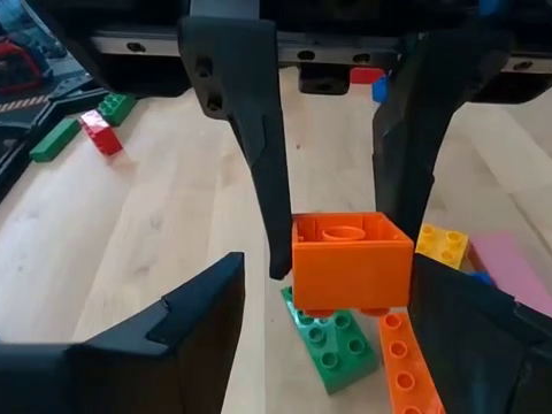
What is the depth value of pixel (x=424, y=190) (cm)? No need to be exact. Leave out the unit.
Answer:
12
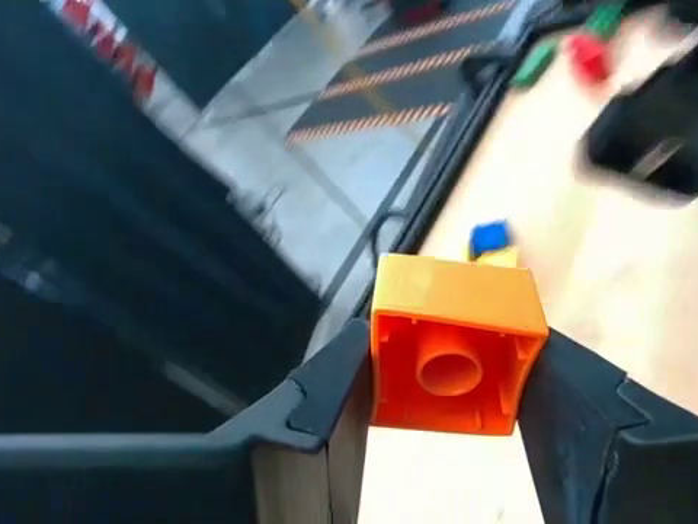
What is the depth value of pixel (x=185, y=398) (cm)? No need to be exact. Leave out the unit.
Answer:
136
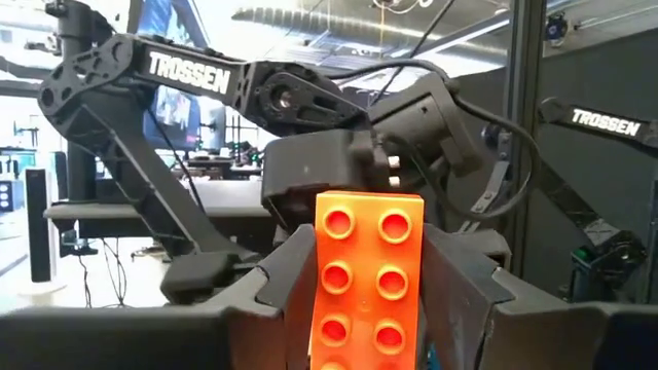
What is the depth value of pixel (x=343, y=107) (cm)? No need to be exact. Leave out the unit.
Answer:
23
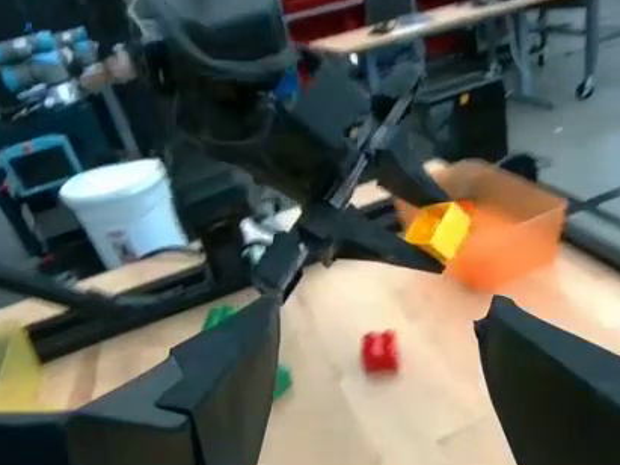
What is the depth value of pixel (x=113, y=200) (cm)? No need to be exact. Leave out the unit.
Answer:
206
